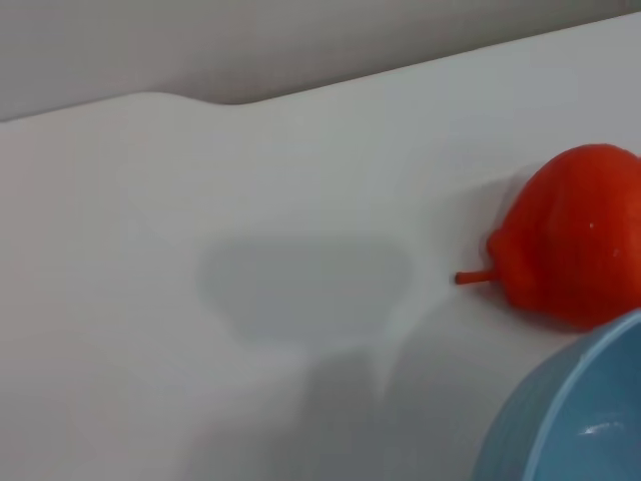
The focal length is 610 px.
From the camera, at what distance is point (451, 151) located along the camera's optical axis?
34.3 centimetres

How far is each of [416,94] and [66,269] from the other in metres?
0.21

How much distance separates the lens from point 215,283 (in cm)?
30.2

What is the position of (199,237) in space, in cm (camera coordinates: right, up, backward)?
(-5.8, 0.3, -31.2)

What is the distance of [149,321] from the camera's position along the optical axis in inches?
11.48

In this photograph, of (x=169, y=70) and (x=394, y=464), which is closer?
(x=394, y=464)

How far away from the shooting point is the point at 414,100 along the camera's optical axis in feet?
1.17

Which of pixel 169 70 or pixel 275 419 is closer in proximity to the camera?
pixel 275 419

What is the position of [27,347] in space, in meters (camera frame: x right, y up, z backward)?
(-0.132, -0.048, -0.283)

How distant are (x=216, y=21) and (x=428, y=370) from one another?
0.685ft

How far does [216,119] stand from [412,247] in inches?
5.17

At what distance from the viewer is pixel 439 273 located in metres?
0.31

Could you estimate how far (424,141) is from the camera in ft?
1.13

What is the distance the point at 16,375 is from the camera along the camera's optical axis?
0.911 ft

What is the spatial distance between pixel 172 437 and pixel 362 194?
153mm

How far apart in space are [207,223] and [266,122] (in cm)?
7.2

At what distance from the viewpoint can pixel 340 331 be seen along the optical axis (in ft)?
0.96

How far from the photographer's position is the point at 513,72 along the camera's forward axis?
0.37m

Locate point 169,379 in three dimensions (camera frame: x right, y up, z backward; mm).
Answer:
(-66, -62, -280)

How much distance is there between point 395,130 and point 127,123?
0.15 meters
